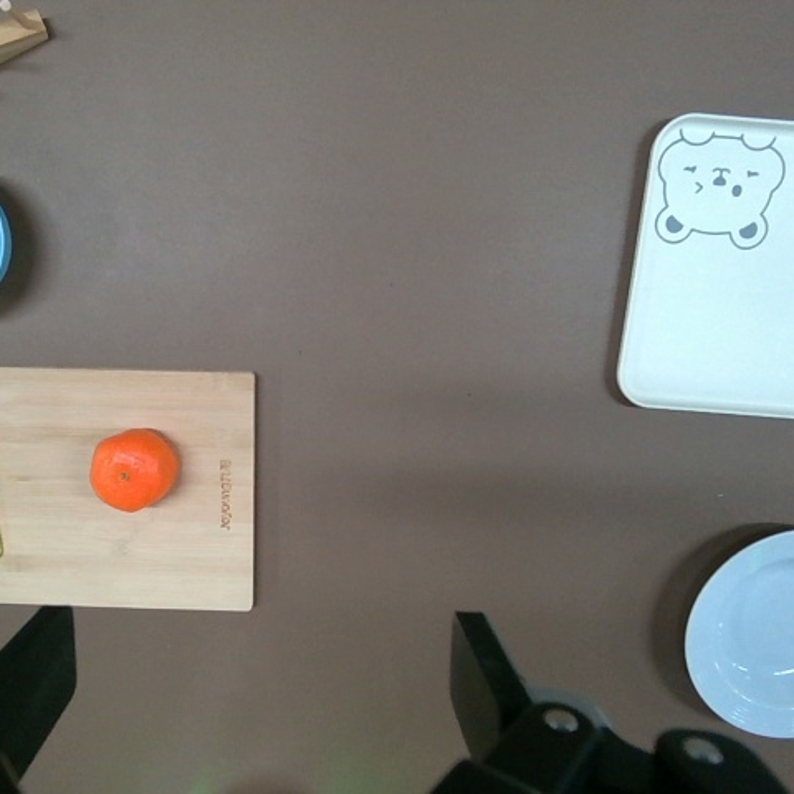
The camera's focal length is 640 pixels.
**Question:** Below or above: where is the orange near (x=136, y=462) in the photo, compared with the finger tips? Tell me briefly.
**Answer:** The orange near (x=136, y=462) appears above the finger tips in the photo.

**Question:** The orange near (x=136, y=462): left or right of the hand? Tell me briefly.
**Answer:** Left!

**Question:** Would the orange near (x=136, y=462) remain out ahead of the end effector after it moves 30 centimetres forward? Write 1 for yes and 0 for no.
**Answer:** 1

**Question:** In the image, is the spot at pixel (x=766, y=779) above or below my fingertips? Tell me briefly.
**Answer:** The spot at pixel (x=766, y=779) appears below the fingertips in the image.

